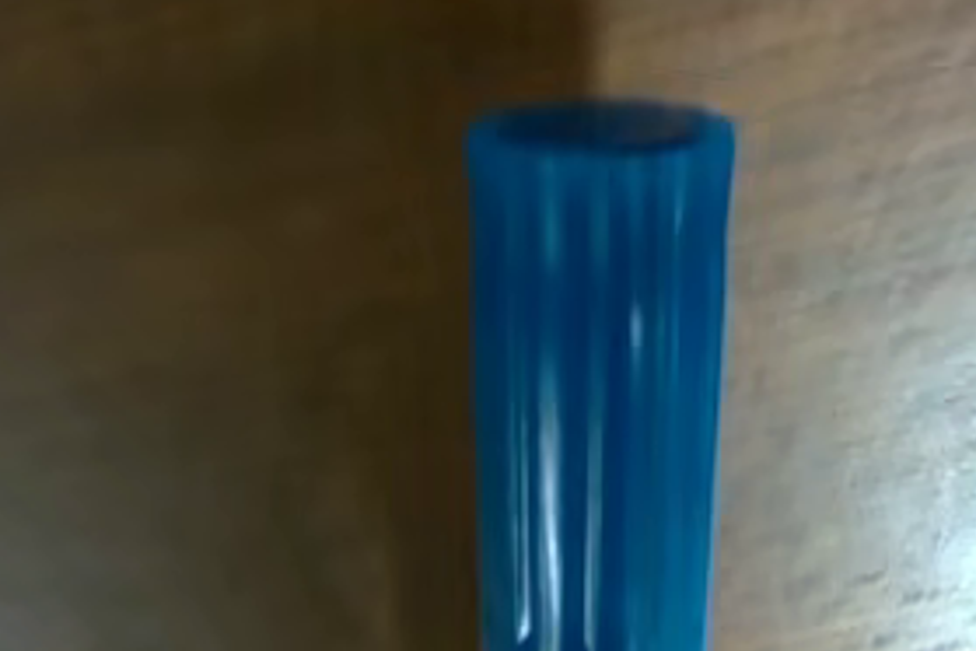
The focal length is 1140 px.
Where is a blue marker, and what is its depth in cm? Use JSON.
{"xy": [596, 173], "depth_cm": 6.1}
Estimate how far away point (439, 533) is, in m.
0.09
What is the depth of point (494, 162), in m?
0.06
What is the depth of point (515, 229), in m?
0.06
